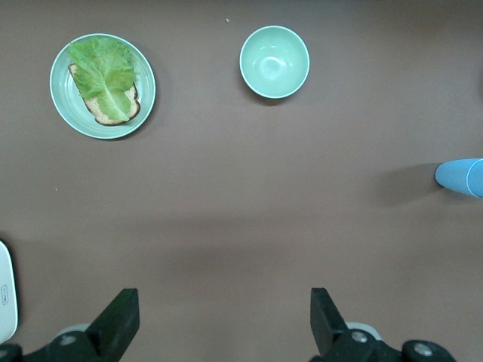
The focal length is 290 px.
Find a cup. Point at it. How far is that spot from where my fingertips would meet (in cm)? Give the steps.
Where the fingertips would meet: pixel (225, 294), depth: about 16.4 cm
Cup: pixel (460, 175), depth: about 58.1 cm
Forward = object depth - fingertip depth = 58.1 - 16.4 = 41.7 cm
Right of the fingertips: about 44.5 cm
Down from the fingertips: about -8.0 cm
Distance = sqrt(forward^2 + right^2 + down^2) = sqrt(41.7^2 + 44.5^2 + (-8.0)^2) = 61.5 cm
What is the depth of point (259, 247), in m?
0.649
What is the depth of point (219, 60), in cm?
59.9
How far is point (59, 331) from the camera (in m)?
0.638
